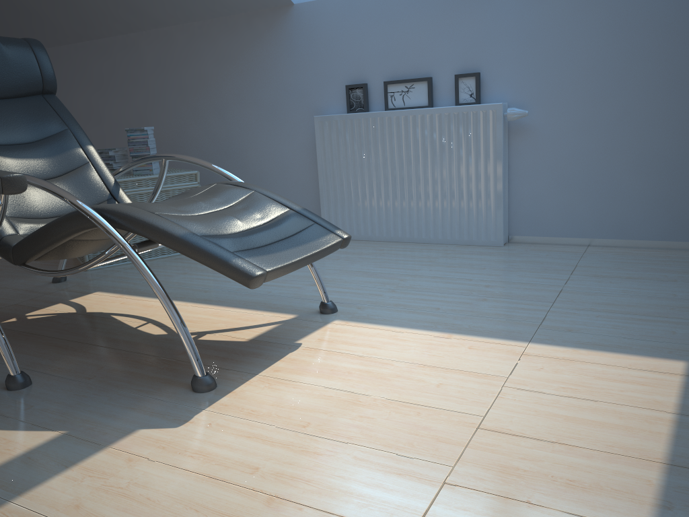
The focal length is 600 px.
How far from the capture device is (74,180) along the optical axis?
2684 mm

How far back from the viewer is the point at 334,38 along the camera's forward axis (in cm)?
374

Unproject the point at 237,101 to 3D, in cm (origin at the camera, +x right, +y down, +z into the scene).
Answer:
(-76, -111, 421)

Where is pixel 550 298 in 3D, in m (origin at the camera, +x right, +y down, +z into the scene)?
(0.84, 0.16, 2.45)

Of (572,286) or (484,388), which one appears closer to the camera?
(484,388)

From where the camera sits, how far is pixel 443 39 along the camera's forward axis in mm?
3421

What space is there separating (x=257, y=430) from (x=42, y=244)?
1112 millimetres

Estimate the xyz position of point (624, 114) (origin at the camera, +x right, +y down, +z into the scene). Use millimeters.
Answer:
(1439, -743, 3070)

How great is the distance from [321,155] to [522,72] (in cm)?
131

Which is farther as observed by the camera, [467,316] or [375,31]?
[375,31]

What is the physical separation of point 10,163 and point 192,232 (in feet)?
3.87

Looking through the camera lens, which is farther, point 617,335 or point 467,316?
point 467,316

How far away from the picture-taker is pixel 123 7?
4187 mm

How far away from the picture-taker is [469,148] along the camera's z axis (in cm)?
336

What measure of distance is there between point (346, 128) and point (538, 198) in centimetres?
122

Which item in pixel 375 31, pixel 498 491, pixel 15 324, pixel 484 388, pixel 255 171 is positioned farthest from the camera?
pixel 255 171

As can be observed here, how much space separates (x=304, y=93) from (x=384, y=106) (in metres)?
0.59

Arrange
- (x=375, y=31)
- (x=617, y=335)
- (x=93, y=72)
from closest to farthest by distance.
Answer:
(x=617, y=335)
(x=375, y=31)
(x=93, y=72)

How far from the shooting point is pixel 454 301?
249cm

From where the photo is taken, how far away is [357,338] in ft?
7.06

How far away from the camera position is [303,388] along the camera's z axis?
1779mm

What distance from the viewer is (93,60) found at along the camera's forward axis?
15.7 ft

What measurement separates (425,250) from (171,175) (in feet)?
5.27
